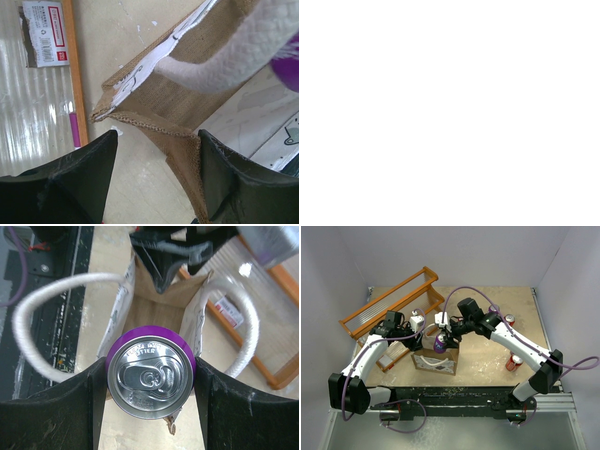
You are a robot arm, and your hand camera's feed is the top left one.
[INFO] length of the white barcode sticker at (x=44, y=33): 6.8 cm.
